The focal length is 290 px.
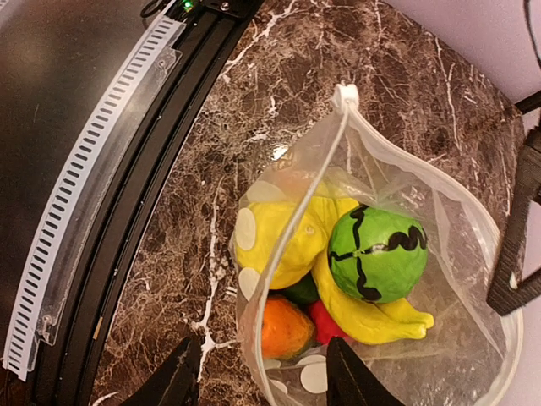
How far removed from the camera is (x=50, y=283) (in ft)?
0.864

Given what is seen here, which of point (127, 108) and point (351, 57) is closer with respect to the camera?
point (127, 108)

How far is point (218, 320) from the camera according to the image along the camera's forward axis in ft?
0.996

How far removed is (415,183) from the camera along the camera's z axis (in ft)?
0.501

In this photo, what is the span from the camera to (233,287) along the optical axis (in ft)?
1.024

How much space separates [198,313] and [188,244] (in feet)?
0.254

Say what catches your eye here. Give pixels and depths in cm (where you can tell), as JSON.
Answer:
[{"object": "zipper", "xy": [305, 201]}, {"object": "zip-top bag", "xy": [456, 211], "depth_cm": 14.3}, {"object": "green ball", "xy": [378, 254], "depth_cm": 17.3}]

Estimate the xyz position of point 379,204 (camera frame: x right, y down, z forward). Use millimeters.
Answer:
(78, 0, 182)

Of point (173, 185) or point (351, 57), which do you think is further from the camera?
point (351, 57)

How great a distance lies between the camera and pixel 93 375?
0.845ft

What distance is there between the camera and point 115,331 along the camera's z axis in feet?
0.902

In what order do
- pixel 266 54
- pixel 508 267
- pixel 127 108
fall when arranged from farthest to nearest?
1. pixel 266 54
2. pixel 127 108
3. pixel 508 267

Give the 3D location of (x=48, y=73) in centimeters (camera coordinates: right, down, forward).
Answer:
(-29.8, -18.2, 29.9)

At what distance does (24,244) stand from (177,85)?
0.277 meters

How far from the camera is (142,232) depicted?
0.996 ft

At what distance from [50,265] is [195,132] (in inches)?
9.32

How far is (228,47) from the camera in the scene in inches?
14.42

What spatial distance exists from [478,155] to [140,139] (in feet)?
1.894
